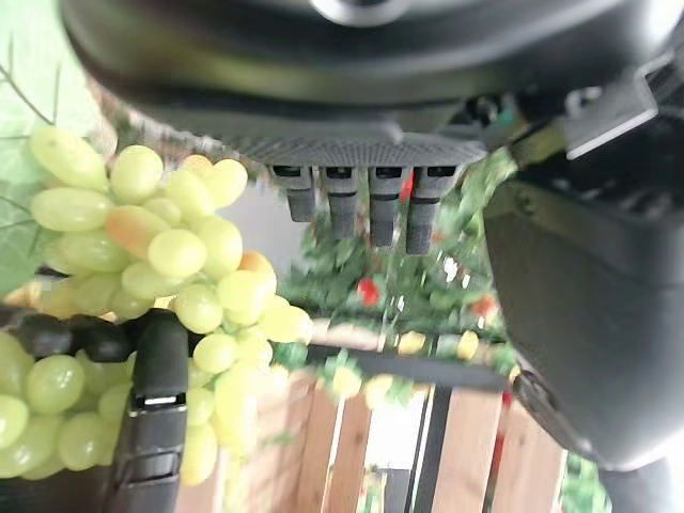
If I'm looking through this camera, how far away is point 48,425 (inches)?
It's roughly 4.7 in from the lens.

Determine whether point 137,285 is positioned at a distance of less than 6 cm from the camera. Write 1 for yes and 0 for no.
0

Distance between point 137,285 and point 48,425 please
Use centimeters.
Roughly 5.8 cm.

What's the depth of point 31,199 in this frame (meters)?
Roughly 0.136 m from the viewpoint.

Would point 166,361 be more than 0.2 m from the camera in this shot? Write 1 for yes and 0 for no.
0

